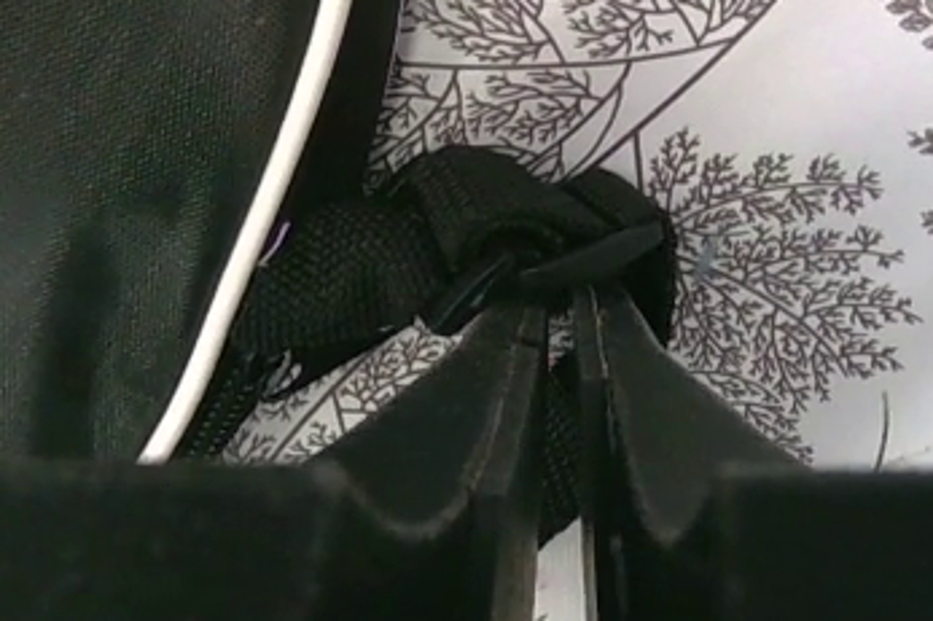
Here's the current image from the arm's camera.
Input: Q: lateral offset of the black webbing strap at pixel (466, 235) from the end effector's fingertips. Use cm. Just the number. Positive means left.
Output: 1.2
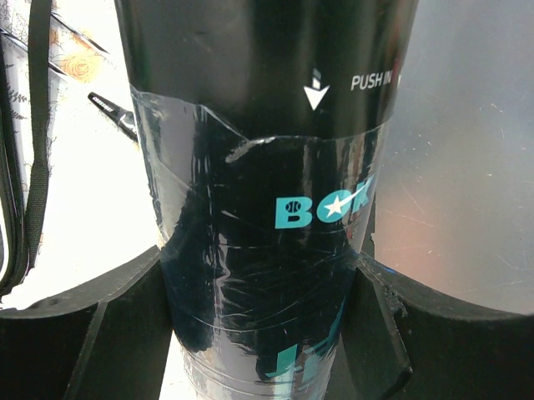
Input: Q: lateral offset of the black shuttlecock tube at pixel (264, 99) from the end effector's fingertips. Use cm. Just the number. Count left as positive.
Output: -0.2
